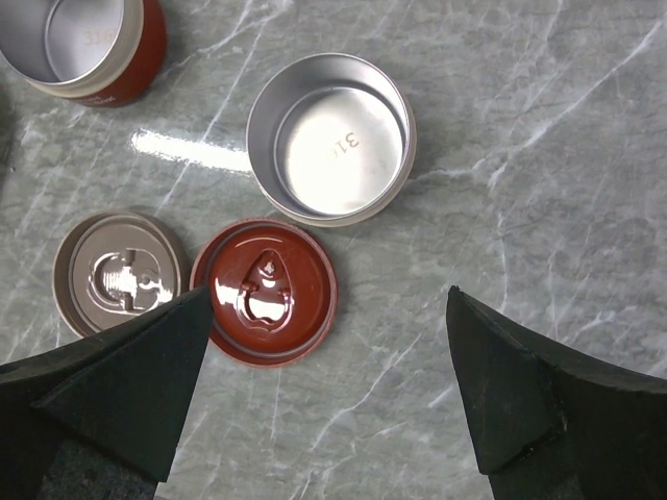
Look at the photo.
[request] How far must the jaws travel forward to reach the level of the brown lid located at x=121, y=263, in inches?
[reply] About 5.1 inches.
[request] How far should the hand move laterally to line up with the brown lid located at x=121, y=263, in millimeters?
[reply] 182 millimeters to the left.
